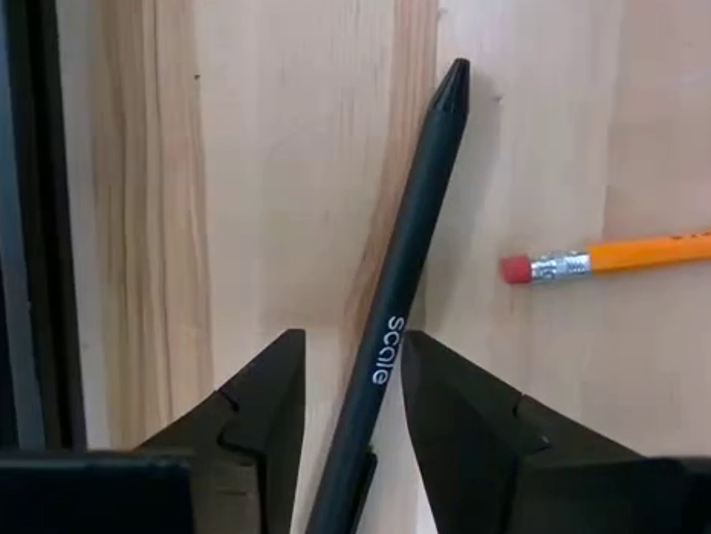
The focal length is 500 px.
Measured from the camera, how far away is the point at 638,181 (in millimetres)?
129

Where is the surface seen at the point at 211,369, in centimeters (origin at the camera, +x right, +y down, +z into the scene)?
(-4.0, 2.8, 13.4)

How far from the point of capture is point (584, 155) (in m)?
0.128

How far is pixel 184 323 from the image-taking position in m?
0.132

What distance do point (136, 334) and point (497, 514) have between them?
10.4 centimetres

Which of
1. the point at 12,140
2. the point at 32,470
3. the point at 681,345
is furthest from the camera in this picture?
the point at 681,345

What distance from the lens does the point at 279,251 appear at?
130mm

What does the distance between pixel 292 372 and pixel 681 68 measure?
0.389ft

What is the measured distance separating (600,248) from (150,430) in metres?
0.130

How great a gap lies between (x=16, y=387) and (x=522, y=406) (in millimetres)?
123

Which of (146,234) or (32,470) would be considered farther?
(146,234)

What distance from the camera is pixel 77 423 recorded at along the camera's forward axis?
0.133 metres

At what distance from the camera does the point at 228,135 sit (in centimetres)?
12.5

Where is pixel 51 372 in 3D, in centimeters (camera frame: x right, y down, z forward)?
(-8.2, 2.8, 12.6)

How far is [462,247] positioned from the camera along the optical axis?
0.131 m

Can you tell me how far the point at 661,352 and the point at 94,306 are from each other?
153 millimetres

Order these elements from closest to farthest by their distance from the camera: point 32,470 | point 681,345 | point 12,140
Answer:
point 32,470 → point 12,140 → point 681,345

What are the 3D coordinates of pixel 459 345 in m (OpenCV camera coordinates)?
(0.027, 0.021, 0.135)

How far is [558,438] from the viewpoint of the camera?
0.064m

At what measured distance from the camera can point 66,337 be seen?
129mm

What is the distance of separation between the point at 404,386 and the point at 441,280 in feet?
0.127

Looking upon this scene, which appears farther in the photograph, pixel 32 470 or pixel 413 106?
pixel 413 106
